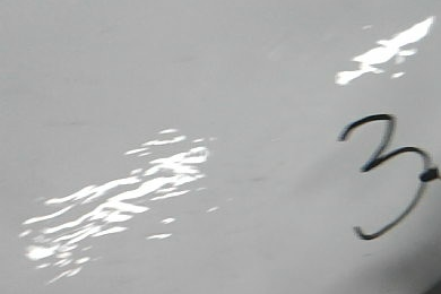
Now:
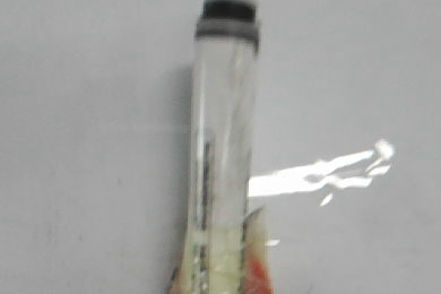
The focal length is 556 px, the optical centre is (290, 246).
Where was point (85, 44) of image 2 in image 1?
out of view
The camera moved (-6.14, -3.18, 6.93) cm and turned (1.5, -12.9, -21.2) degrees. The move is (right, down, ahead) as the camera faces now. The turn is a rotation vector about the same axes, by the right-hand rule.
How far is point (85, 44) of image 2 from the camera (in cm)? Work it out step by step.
Match in image 1: out of view, so can't triangulate
Depth ≈ 15.4 cm
